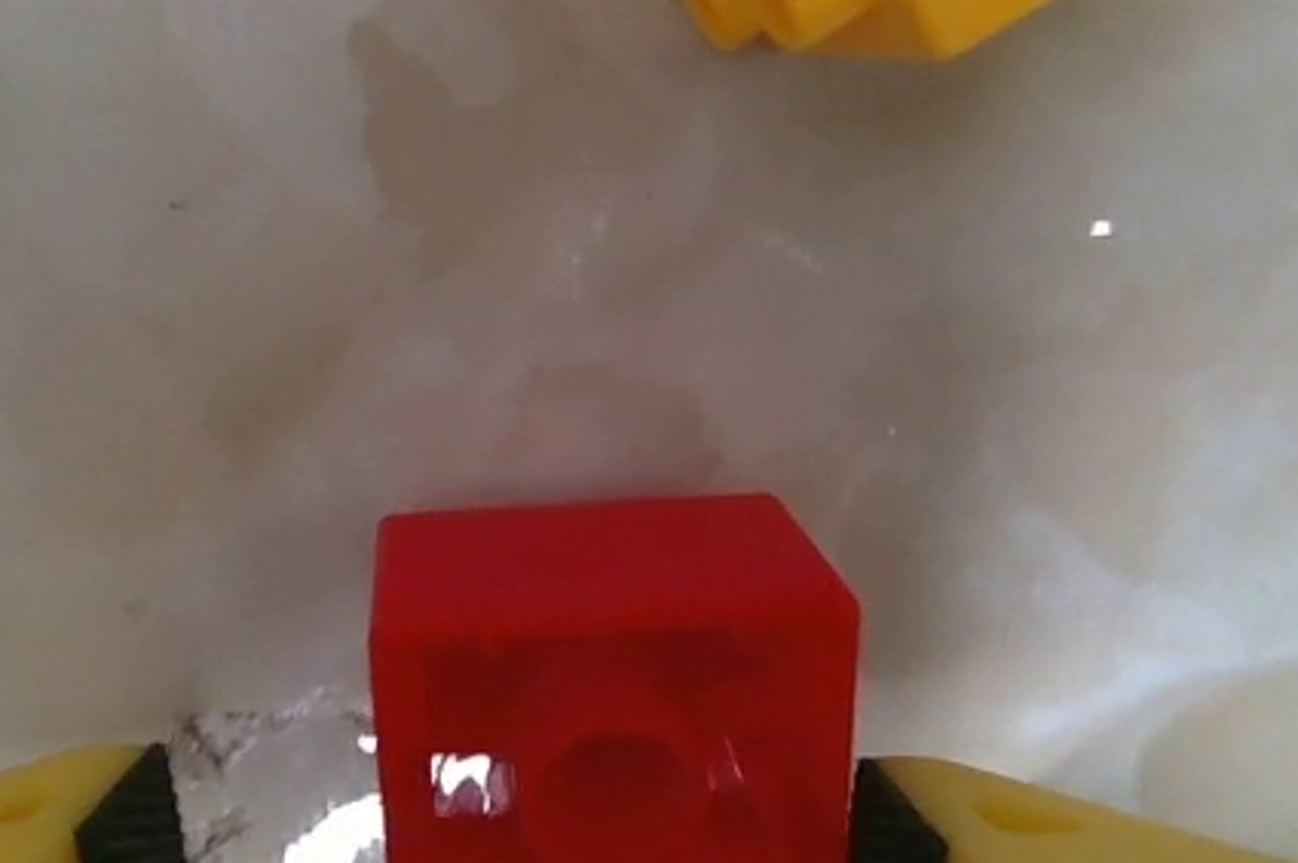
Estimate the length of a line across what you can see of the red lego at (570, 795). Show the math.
Real size: about 3.1 cm
Edges: (384, 795), (849, 795)
Apparent size = 849 - 384 = 465 px
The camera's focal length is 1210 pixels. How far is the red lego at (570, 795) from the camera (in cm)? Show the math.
Distance from the camera = focal length * real size / apparent size = 1210 * 3.1 / 465 = 8.1 cm
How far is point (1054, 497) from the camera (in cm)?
10.2
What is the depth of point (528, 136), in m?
0.091
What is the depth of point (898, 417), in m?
0.099
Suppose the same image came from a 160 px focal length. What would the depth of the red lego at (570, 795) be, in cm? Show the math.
Distance from the camera = focal length * real size / apparent size = 160 * 3.1 / 465 = 1.1 cm
